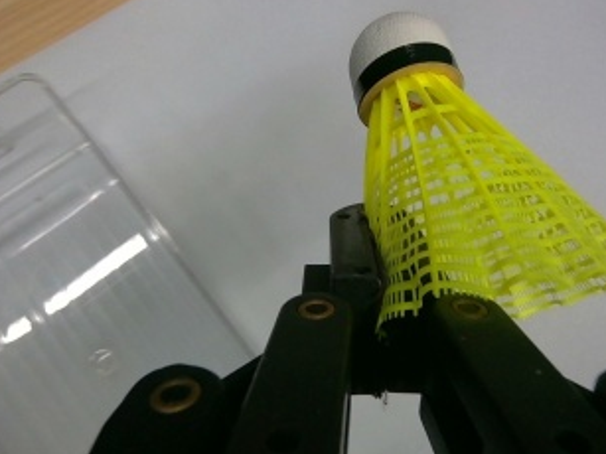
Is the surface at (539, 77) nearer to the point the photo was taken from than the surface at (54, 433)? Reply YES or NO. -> NO
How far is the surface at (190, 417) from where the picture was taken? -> 5.5 cm
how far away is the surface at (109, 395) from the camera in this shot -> 25.9 cm
